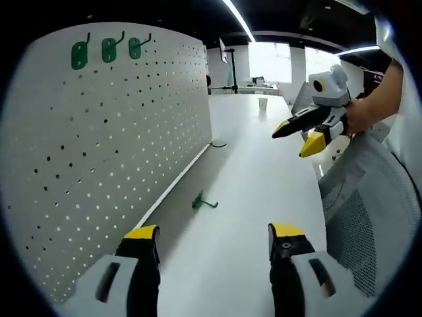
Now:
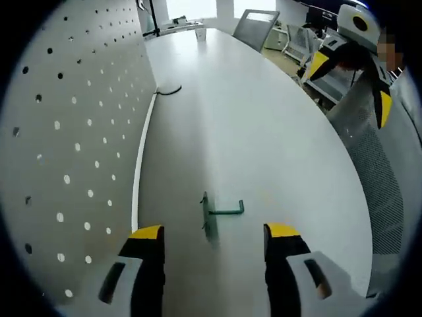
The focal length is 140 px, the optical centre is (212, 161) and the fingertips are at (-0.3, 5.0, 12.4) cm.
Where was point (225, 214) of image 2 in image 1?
[207, 204]
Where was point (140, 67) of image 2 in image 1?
[200, 114]
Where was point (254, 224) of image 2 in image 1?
[218, 214]
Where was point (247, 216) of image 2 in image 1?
[218, 210]
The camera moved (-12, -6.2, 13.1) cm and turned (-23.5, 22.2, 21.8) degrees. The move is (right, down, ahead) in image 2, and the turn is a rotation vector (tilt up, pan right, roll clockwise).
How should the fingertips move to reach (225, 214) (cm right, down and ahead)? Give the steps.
Match in image 1: (207, 204)
Lens distortion: small
Without the rotation = (207, 204) rotated by (23.5, -22.2, -21.8) degrees = (158, 156)
Shift in x = 158 - 225 = -67 px
Pixels from centre = 158 - 212 = -54 px
Depth = (focal length · move right - pixels from centre · move ahead) / shift = (140 · (-12) - (-54) · 13.1) / (-67) = (-1680 - (-707.4)) / (-67) = -972.6 / (-67) = 14.5 cm
Right of the camera ≈ 1.4 cm
Down from the camera ≈ 5.9 cm
From the fingertips = (right, down, depth) - fingertips = (1.4, 5.9, 14.5) - (-0.3, 5.0, 12.4) = (1.7, 0.9, 2.1) cm
Would closing now pinch that exact spot? no
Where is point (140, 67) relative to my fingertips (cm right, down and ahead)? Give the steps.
Match in image 1: (200, 114)
Lens distortion: too large to triangulate
Estimated depth ≈ 17.6 cm
Right of the camera ≈ -12.4 cm
Down from the camera ≈ -16.2 cm
From the fingertips = (right, down, depth) - fingertips = (-12.4, -16.2, 17.6) - (-0.3, 5.0, 12.4) = (-12.1, -21.2, 5.2) cm
Would closing now pinch that exact spot? no
